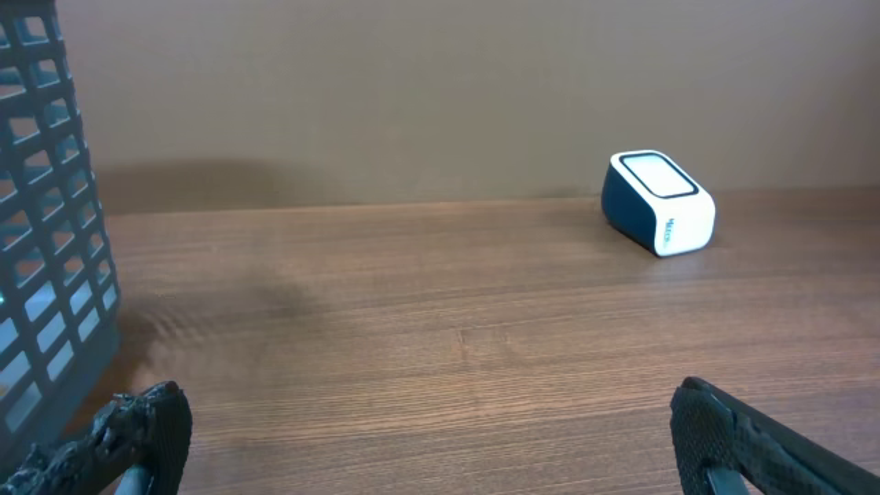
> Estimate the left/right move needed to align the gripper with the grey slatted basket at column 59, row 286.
24.4 centimeters to the left, more or less.
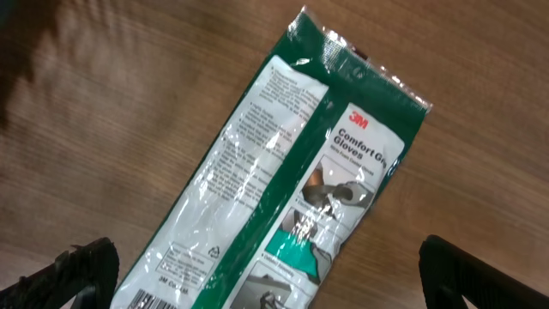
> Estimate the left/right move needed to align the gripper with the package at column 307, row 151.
2.6 centimeters to the right, more or less.
